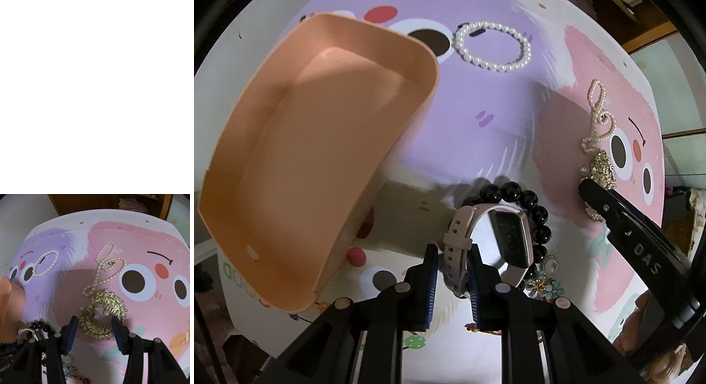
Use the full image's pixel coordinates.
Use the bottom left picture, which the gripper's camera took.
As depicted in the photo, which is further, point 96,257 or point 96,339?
point 96,257

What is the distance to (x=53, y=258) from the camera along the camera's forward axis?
183mm

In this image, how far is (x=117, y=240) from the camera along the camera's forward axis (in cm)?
17.2

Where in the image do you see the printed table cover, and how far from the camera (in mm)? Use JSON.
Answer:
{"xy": [160, 311], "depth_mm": 116}

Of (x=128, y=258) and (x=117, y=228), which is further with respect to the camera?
(x=117, y=228)

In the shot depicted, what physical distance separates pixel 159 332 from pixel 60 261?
0.234 meters

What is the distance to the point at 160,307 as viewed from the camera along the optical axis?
0.385 ft

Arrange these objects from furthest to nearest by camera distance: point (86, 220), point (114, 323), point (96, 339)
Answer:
point (86, 220) → point (96, 339) → point (114, 323)

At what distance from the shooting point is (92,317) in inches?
5.10

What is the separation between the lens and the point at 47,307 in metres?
0.147

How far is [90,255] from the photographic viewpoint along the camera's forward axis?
16.8cm

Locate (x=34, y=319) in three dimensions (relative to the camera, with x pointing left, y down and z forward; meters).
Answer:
(0.124, 0.060, 0.144)

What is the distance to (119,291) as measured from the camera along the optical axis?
137 mm

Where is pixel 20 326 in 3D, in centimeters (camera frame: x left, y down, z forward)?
(17.9, 8.7, 14.4)

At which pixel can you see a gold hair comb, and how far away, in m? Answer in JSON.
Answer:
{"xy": [105, 311], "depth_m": 0.130}

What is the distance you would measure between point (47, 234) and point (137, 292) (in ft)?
1.033

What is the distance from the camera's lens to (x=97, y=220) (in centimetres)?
21.2

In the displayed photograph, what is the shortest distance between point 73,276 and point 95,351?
13.2cm

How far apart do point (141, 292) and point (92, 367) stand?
0.486 feet
